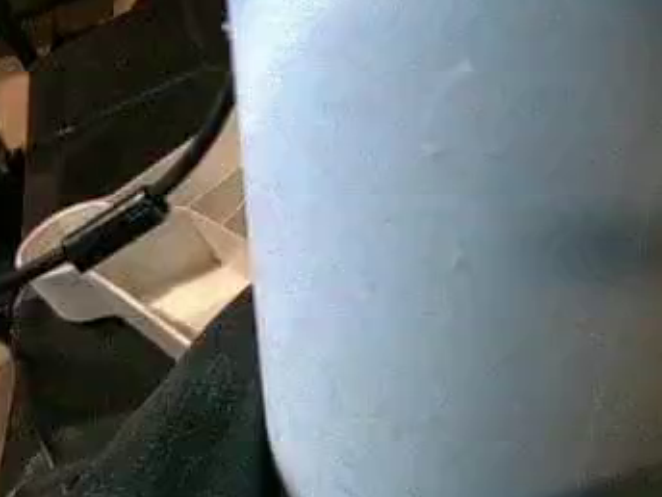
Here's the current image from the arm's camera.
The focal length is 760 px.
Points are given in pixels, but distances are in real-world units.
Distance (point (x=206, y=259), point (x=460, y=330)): 13in
